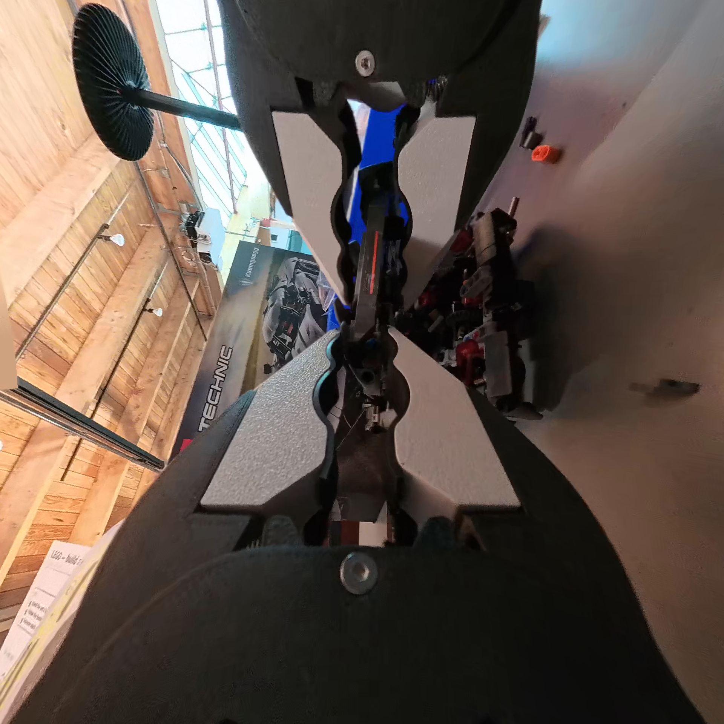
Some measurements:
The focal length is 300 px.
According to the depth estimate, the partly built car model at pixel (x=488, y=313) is 164 millimeters from the camera.
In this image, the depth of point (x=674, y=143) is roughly 115 millimeters.
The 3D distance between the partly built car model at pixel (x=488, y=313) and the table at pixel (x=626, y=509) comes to 101 millimeters.
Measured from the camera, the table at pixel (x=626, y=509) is 114 millimeters away.
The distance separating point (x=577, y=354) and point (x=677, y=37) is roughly 128 millimeters.
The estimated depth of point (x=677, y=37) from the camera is 120 millimeters.
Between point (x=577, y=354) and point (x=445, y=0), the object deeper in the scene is point (x=577, y=354).
